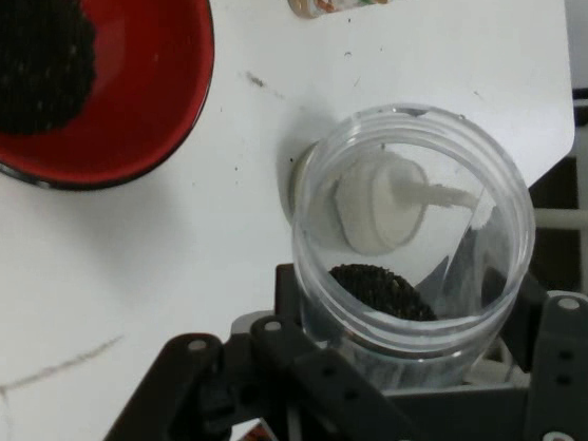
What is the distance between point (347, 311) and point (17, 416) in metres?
0.256

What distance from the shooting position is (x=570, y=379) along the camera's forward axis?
0.115 m

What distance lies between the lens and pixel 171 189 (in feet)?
1.323

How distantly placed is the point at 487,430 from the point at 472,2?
0.634 metres

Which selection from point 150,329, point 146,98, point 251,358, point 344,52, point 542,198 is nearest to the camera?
point 251,358

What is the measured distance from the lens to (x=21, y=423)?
34.4cm

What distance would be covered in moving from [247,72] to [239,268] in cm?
13.8

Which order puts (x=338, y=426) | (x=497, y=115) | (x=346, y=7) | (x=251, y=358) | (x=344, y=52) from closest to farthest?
1. (x=338, y=426)
2. (x=251, y=358)
3. (x=346, y=7)
4. (x=344, y=52)
5. (x=497, y=115)

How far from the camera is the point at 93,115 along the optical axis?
1.130 feet

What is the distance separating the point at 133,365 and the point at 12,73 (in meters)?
0.184

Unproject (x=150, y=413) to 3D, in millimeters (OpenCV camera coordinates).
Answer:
(-26, 34, 115)

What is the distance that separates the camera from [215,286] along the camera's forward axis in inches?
17.16

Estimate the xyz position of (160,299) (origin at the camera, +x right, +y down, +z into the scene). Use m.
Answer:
(-0.084, 0.050, 0.403)

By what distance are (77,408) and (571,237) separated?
4.305 ft

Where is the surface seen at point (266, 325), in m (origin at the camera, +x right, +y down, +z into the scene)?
(-0.006, 0.024, 0.143)

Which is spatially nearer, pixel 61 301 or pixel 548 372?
pixel 548 372

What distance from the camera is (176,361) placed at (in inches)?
5.21

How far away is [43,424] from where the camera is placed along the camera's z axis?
35.3 cm

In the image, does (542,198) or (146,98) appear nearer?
(146,98)

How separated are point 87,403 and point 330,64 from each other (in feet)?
1.003

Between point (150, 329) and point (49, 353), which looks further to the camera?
point (150, 329)

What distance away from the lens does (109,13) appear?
1.146 feet

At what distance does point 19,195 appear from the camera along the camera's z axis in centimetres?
33.4
